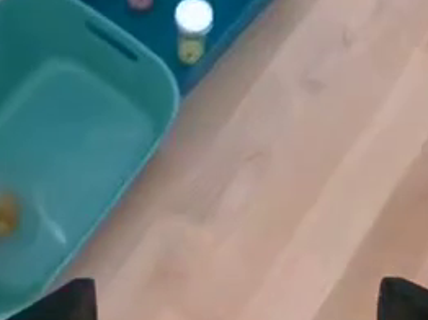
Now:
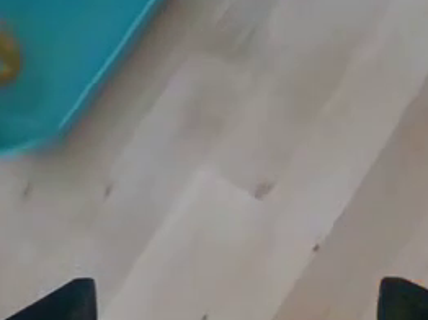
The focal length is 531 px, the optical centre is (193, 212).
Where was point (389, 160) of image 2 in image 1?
[332, 310]
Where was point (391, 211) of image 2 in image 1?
out of view
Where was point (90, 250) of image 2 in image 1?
out of view
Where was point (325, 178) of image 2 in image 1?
out of view
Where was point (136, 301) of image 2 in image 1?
out of view
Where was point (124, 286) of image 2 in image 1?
out of view
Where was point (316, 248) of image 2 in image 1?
out of view
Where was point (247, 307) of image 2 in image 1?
out of view
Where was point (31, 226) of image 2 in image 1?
out of view
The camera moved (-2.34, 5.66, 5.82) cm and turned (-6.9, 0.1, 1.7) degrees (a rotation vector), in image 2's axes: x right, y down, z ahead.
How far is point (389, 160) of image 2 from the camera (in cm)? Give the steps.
Same point in image 1: (332, 310)
Lens distortion: small
With the camera's turn undone = (332, 310) rotated by (6.9, -0.1, -1.7) degrees = (331, 241)
Parallax in y = 241 − 160 = 81 px
Pixels from centre = 241 − 212 = 29 px
Depth = (focal length × move down − pixels from centre × move ahead) ÷ parallax = (531 × 5.66 − 29 × 5.82) ÷ 81 = (3005.46 − 168.78) ÷ 81 = 2836.68 ÷ 81 = 35.0 cm
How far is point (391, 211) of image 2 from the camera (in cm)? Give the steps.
Same point in image 1: out of view, so can't triangulate
Estimated depth ≈ 34.4 cm
